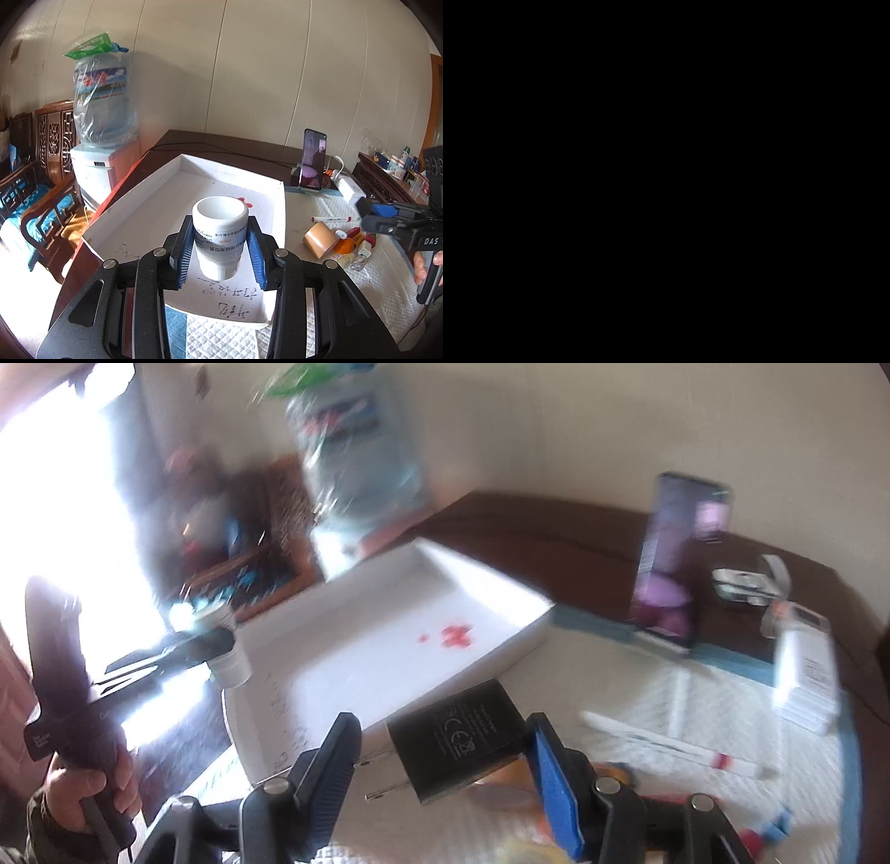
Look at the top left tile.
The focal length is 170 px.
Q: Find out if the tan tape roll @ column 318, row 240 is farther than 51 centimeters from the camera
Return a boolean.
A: false
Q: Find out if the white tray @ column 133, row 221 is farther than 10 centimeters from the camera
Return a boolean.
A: true
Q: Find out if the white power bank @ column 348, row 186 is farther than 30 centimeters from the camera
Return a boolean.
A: true
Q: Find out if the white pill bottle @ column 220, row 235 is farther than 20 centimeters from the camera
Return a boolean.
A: false
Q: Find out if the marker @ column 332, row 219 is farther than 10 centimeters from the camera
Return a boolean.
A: true
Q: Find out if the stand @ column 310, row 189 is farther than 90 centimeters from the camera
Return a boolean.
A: false
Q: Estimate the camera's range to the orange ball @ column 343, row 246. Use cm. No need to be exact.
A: roughly 22 centimeters
